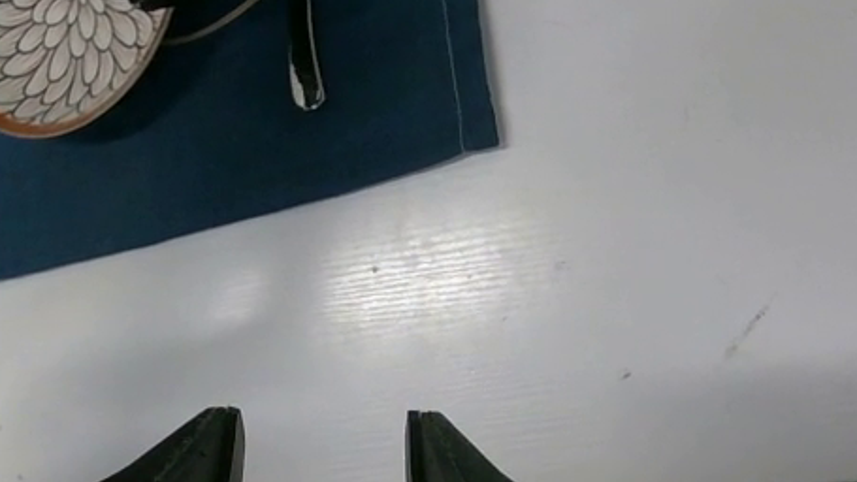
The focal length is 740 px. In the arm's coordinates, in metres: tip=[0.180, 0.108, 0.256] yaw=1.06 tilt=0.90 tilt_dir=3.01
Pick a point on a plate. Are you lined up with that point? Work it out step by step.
Plate: at (38, 48)
Spot straight below the gripper: (549, 349)
Error right in the picture ≈ -0.328 m
Error up in the picture ≈ 0.188 m
Picture right, in the arm's axes = (cos(yaw), sin(yaw)) = (cos(1.06), sin(1.06)) = (0.489, 0.872)
Picture up, in the arm's axes = (-sin(yaw), cos(yaw)) = (-0.872, 0.489)
Move = error right × picture right + error up × picture up = -0.328 × (0.489, 0.872) + 0.188 × (-0.872, 0.489) = (-0.324, -0.194) m
Goal = tip + move = (0.180, 0.108) + (-0.324, -0.194) = (-0.144, -0.086) m
Length of the move = √((-0.324)² + (-0.194)²) = 0.378 m
Lined up (within 0.02 m)? 0.378 ≥ 0.02, so no
